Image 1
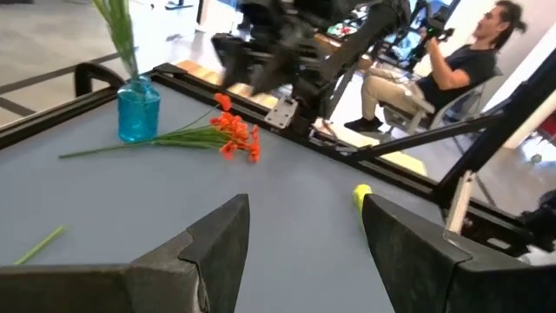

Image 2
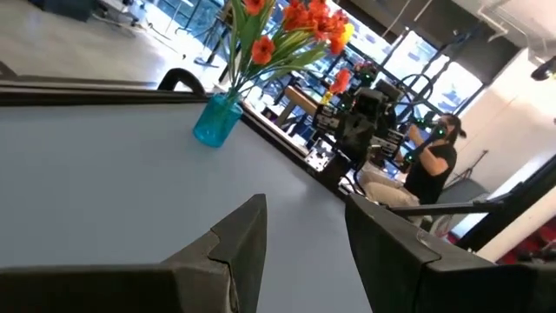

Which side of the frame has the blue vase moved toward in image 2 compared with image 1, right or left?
right
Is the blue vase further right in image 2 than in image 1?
yes
